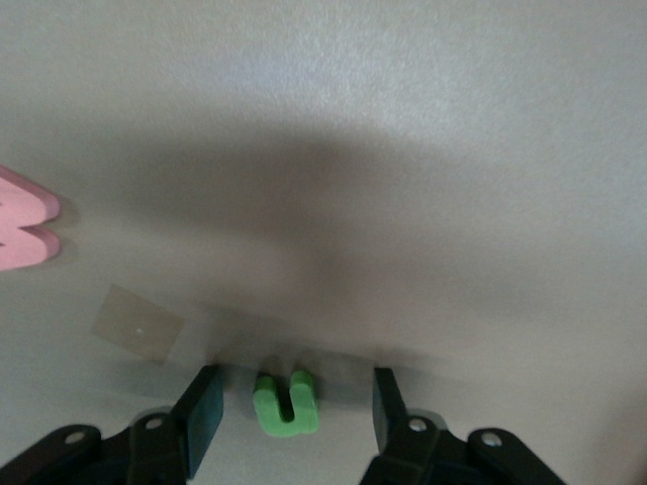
Measure the straight-line distance from the surface at <47, 142> to the surface at <453, 109>. Answer in centimeters. Number only.
13.5
Depth ordering question: the surface at <161, 263> in front of the surface at <151, 435> relative to the camera? (yes/no)
No
What's the length of the vector from the surface at <161, 263> to the surface at <151, 435> (centimeters)? Number only.
5.8
